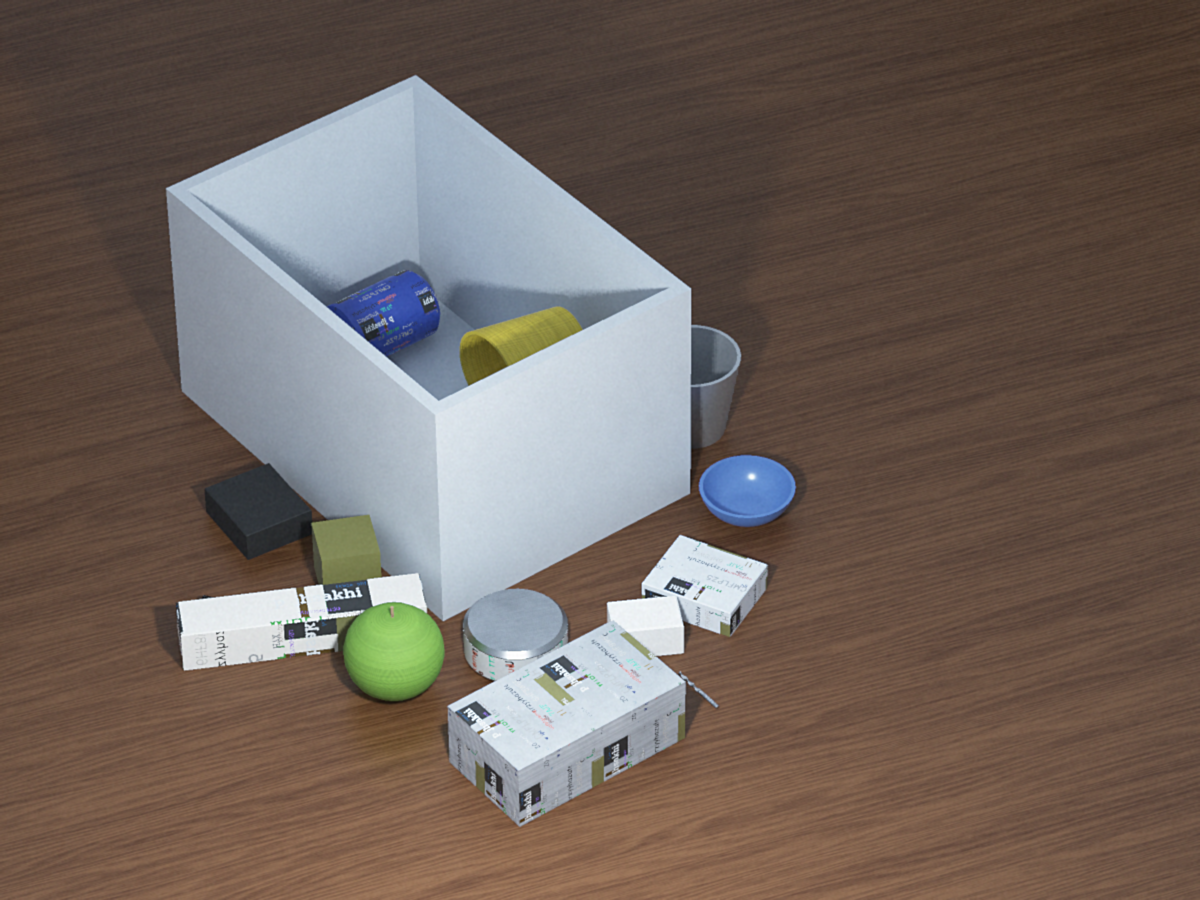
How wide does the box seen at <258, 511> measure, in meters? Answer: Around 0.07 m across.
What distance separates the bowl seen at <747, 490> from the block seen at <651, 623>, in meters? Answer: Roughly 0.22 m in a straight line.
